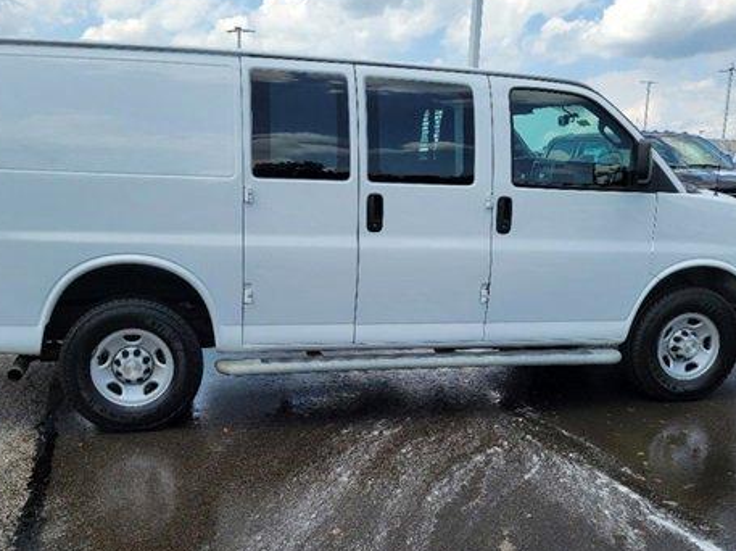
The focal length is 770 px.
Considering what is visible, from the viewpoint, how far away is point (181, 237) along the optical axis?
4503mm

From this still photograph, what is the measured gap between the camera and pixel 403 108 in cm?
487

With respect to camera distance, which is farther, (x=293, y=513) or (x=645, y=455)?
(x=645, y=455)

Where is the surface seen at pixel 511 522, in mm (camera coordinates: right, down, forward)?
(695, 1200, 3710)

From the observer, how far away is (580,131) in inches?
213

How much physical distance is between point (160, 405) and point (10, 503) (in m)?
1.12

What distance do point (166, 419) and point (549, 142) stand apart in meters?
3.07

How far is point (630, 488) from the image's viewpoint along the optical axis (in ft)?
13.6

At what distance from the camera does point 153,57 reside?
4.44m

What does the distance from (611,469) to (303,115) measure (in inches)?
108

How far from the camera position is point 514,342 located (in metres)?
5.23

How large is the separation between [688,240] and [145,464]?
388cm

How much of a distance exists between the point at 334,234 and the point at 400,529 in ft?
6.12

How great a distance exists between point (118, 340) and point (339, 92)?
202 centimetres

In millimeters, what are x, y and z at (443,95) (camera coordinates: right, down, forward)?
(477, -1135, 4966)

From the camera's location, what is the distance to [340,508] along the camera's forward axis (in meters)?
3.79

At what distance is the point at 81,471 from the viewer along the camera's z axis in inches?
162

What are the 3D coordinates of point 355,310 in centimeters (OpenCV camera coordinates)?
(-8, 22, 485)

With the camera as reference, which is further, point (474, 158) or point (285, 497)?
point (474, 158)

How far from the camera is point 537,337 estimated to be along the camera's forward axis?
5.26 metres

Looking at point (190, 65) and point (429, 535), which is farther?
point (190, 65)
